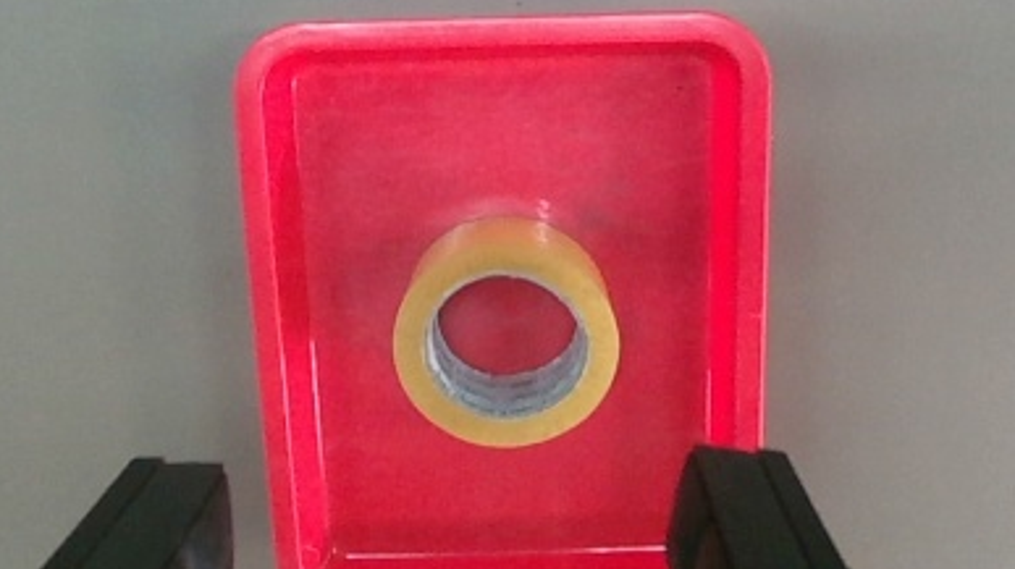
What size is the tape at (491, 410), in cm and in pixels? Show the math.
Physical span ≈ 11.6 cm
Edge pixels: (506, 218), (506, 447)
Apparent span = 447 - 218 = 229 px
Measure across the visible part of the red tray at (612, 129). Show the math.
Physical span ≈ 26.3 cm
Edge pixels: (256, 326), (762, 311)
Apparent span = sqrt((762 - 256)^2 + (326 - 311)^2) = 506 px
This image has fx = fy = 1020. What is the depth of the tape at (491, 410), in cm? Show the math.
Distance = focal length * physical span / apparent span = 1020 * 11.6 / 229 = 51.7 cm
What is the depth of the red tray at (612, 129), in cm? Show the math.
Distance = focal length * physical span / apparent span = 1020 * 26.3 / 506 = 53.0 cm
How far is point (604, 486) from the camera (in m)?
0.58
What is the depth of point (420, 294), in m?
0.50
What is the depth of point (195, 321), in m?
0.56
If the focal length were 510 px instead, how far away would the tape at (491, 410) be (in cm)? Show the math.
Distance = focal length * physical span / apparent span = 510 * 11.6 / 229 = 25.8 cm
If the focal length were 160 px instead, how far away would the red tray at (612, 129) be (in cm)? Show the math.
Distance = focal length * physical span / apparent span = 160 * 26.3 / 506 = 8.3 cm
